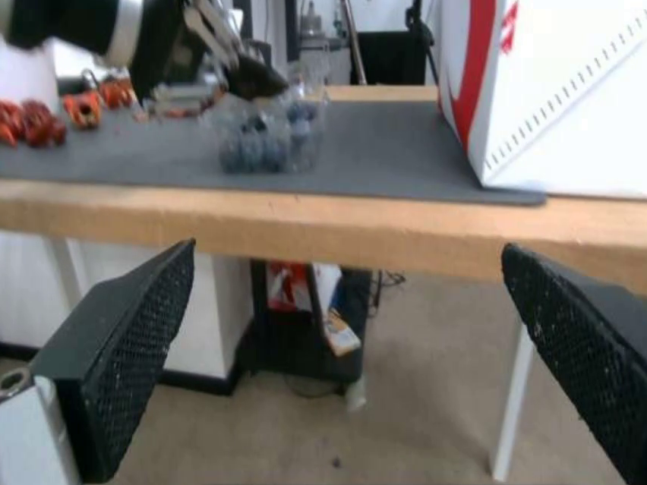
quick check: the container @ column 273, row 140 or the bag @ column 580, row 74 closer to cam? the bag
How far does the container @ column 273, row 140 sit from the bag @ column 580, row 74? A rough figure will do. 201 mm
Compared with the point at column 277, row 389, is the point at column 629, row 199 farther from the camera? no
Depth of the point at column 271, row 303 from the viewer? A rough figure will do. 1421 mm
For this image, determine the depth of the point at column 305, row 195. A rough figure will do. 251 mm
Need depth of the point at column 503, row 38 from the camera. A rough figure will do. 218 mm
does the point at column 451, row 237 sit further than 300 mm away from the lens no
